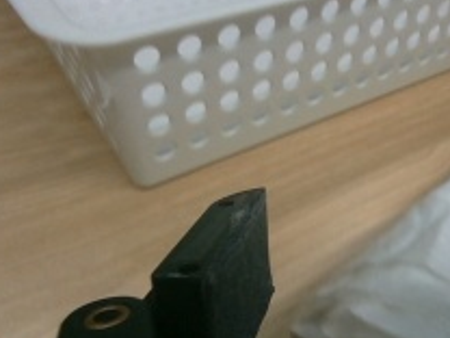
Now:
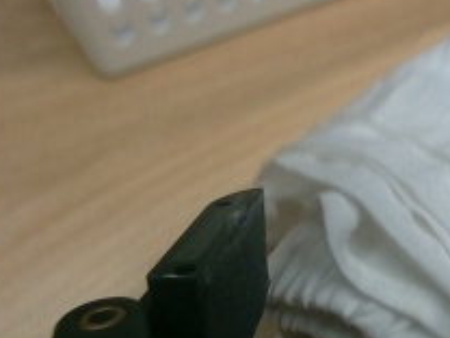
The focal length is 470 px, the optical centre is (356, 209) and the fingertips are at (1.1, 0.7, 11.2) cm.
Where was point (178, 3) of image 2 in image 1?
[218, 122]
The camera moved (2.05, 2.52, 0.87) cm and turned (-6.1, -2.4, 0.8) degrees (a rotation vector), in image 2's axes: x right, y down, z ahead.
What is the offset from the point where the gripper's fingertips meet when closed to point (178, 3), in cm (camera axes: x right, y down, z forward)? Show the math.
Same point in image 1: (218, 122)
Lens distortion: small
Without the rotation = (218, 122) rotated by (6.1, 2.4, -0.8) degrees = (234, 72)
Parallax in y = 72 - 3 = 69 px
Pixels from centre = 72 - 209 = -137 px
Depth = (focal length * move down - pixels from centre * move ahead) / parallax = (470 * 2.52 - (-137) * 0.87) / 69 = (1184.4 - (-119.19)) / 69 = 1303.59 / 69 = 18.9 cm
Right of the camera = (x - centre x) * depth / focal length = (178 - 356) * 18.9 / 470 = -7.2 cm
Down from the camera = (y - centre y) * depth / focal length = (3 - 209) * 18.9 / 470 = -8.3 cm
From the fingertips = (right, down, depth) - fingertips = (-7.2, -8.3, 18.9) - (1.1, 0.7, 11.2) = (-8.3, -9.0, 7.7) cm
Between the fingers? no
